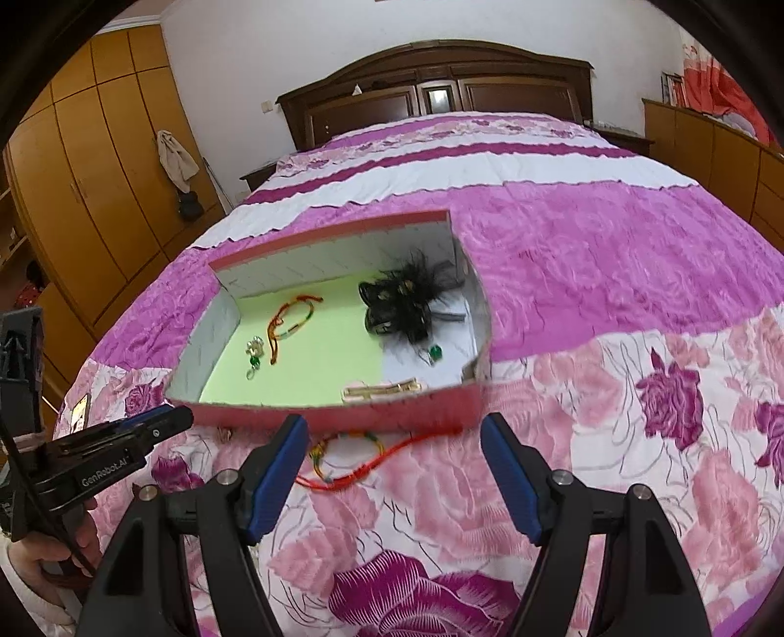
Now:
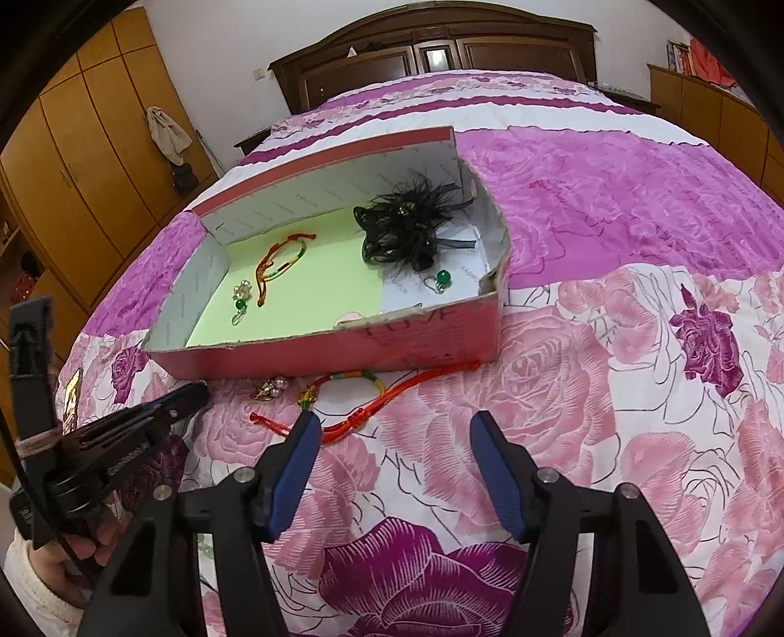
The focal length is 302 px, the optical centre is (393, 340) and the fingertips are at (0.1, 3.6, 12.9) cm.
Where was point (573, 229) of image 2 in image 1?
[554, 301]
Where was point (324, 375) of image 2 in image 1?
[332, 433]
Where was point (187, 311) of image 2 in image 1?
[204, 360]
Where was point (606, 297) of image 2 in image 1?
[575, 369]
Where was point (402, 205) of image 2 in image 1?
[401, 283]
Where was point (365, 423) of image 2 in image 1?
[367, 475]
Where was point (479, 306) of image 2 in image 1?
[461, 390]
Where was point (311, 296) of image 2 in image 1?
[320, 360]
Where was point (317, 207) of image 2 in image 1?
[324, 273]
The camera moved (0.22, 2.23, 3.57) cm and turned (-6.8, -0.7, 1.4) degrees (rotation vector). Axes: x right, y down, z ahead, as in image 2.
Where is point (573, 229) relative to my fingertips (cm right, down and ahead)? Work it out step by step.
In image 1: (554, 301)
Lens distortion: too large to triangulate
Depth by eye ≈ 19.9 cm
Right of the camera ≈ 14.5 cm
Down from the camera ≈ -9.0 cm
From the fingertips = (right, down, depth) - fingertips = (14.5, -9.0, 19.9) - (0.1, 3.6, 12.9) = (14.4, -12.6, 7.0) cm
Between the fingers? no
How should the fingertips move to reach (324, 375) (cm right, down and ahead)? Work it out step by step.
In image 1: (332, 433)
Lens distortion: too large to triangulate
Depth by eye ≈ 18.1 cm
Right of the camera = (x - centre x) × depth / focal length = (324 - 393) × 18.1 / 302 = -4.1 cm
Down from the camera = (y - centre y) × depth / focal length = (375 - 340) × 18.1 / 302 = 2.1 cm
From the fingertips = (right, down, depth) - fingertips = (-4.1, 2.1, 18.1) - (0.1, 3.6, 12.9) = (-4.2, -1.5, 5.2) cm
Between the fingers? no
